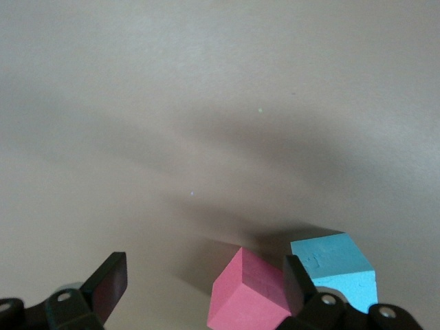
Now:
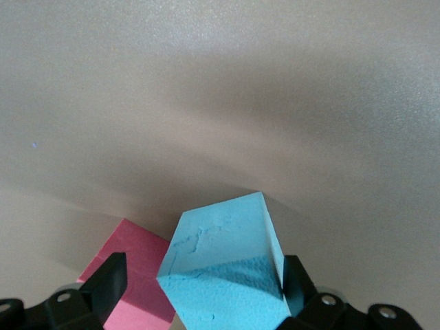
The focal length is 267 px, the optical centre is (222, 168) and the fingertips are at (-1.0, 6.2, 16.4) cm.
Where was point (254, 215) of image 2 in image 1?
[350, 247]
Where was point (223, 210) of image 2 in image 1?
[324, 242]
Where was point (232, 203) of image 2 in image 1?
[329, 239]
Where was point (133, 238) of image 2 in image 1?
[253, 261]
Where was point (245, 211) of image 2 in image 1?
[342, 244]
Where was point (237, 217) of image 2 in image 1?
[338, 247]
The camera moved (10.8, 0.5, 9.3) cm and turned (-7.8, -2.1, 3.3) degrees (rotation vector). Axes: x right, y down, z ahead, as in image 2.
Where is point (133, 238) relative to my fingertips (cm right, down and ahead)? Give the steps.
Match in image 1: (253, 261)
Lens distortion: small
With the camera's turn undone = (253, 261) rotated by (7.8, 2.1, -3.3) degrees = (266, 220)
Disparity in x = 266 − 133 = 133 px
Pixels from centre = 266 − 222 = 44 px
Depth = (focal length × move right − pixels from centre × move ahead) ÷ disparity = (267 × 10.8 − 44 × 9.3) ÷ 133 = (2883.6 − 409.2) ÷ 133 = 2474.4 ÷ 133 = 18.6 cm
Right of the camera = (x − centre x) × depth ÷ focal length = (133 − 222) × 18.6 ÷ 267 = -6.2 cm
Down from the camera = (y − centre y) × depth ÷ focal length = (238 − 168) × 18.6 ÷ 267 = 4.9 cm
Offset = (right, down, depth) − fingertips = (-6.2, 4.9, 18.6) − (-1.0, 6.2, 16.4) = (-5.2, -1.3, 2.2) cm
Between the fingers? no
